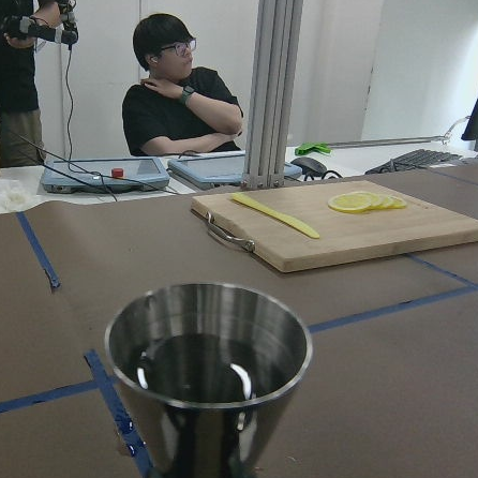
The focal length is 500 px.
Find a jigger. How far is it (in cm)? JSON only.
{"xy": [194, 342], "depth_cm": 23.1}
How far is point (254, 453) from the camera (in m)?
0.191
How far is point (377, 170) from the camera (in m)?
1.341
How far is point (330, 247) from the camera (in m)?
0.562
